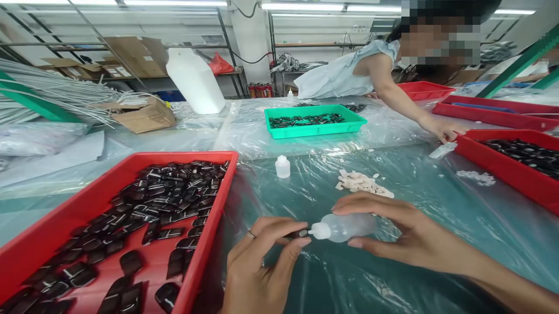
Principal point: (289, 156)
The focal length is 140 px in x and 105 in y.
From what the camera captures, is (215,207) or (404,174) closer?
(215,207)

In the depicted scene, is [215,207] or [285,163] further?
[285,163]

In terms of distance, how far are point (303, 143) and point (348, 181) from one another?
0.24 meters

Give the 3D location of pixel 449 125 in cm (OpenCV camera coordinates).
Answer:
(51.6, -13.1, 43.9)

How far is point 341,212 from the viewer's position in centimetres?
16.2

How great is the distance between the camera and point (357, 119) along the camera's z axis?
1.732 feet

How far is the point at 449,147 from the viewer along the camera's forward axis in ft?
1.25

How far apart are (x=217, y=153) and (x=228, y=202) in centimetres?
16.7

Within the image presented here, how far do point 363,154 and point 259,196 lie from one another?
1.129ft

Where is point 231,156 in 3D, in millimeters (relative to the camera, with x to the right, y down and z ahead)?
(-151, 3, 353)

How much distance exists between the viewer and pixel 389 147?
456mm

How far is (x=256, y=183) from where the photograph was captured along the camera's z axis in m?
0.34

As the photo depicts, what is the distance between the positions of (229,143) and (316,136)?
321mm

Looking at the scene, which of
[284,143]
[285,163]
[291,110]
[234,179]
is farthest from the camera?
[291,110]

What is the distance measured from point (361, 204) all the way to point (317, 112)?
63.8 centimetres

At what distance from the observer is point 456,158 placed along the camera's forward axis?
0.41 m

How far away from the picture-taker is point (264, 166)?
15.22 inches

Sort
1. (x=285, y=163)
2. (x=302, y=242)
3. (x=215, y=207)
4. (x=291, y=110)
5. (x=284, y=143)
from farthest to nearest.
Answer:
(x=291, y=110)
(x=284, y=143)
(x=285, y=163)
(x=215, y=207)
(x=302, y=242)

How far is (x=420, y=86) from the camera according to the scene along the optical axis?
804mm

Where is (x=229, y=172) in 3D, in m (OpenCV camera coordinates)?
(-0.134, 0.048, 0.300)

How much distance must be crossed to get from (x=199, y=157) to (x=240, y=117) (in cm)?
40.8

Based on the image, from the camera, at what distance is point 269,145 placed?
46.7 centimetres
